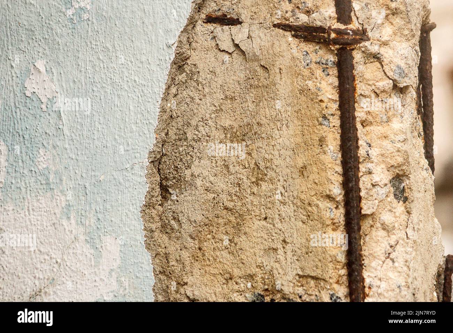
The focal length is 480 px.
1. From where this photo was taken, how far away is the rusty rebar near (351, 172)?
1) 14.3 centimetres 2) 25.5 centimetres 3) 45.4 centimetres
3
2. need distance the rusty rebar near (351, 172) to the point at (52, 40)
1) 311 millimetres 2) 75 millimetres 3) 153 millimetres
1
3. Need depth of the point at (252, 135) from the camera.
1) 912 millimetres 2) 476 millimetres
2
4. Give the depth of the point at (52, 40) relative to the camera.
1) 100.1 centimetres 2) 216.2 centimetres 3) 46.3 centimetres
3
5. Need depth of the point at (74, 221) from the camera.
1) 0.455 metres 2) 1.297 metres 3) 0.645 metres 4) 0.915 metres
1
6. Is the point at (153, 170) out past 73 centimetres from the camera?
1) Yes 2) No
2
